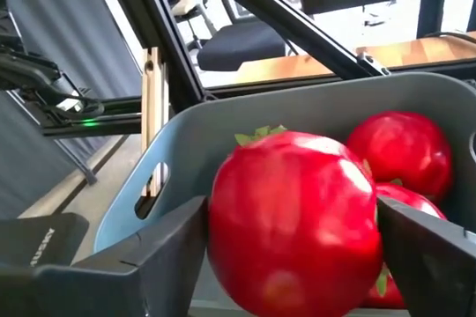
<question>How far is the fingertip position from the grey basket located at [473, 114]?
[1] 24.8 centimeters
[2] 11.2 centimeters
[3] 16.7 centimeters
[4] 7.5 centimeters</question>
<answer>[2]</answer>
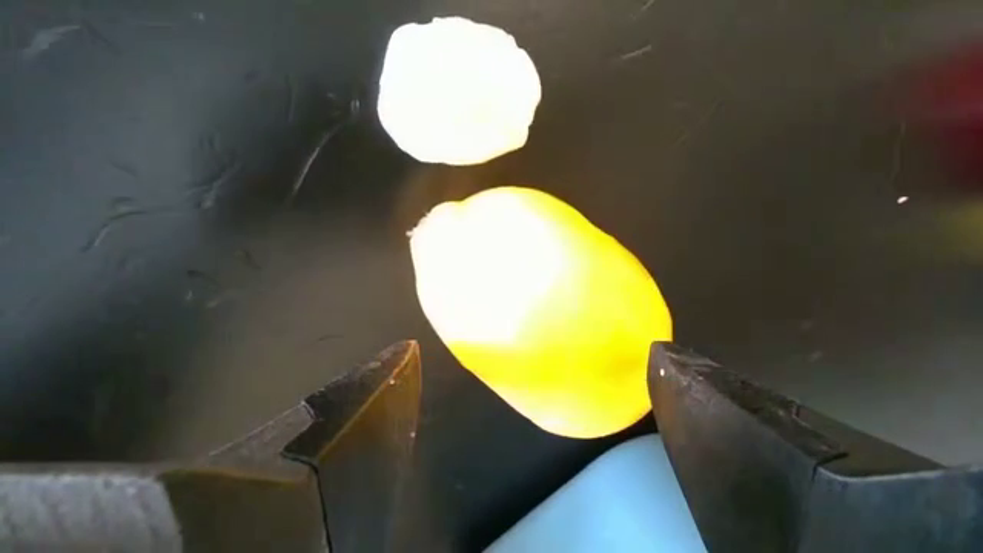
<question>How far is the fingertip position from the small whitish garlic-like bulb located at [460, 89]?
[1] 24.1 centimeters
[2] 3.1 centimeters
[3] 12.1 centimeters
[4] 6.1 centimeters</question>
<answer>[4]</answer>
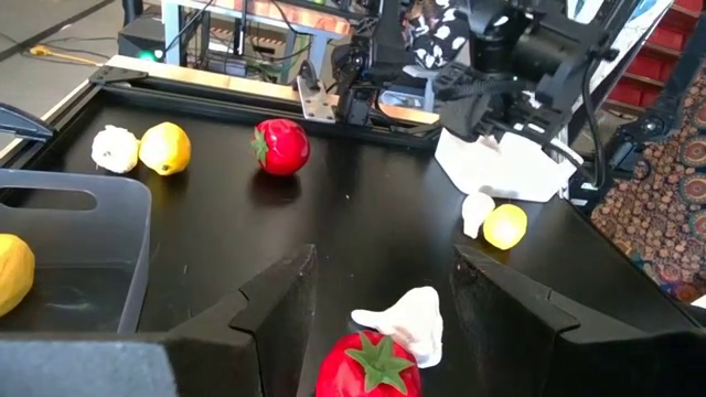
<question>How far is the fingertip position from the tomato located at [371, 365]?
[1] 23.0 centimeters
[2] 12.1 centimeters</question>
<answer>[2]</answer>
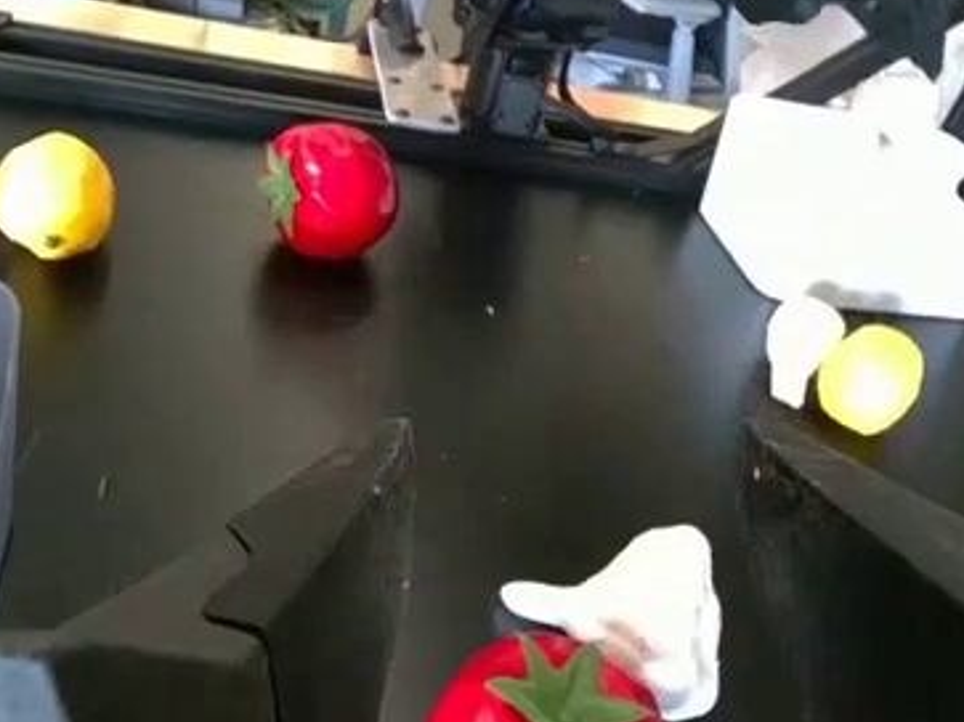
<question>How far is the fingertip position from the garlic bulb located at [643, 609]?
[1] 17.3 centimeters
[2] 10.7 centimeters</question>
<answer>[1]</answer>
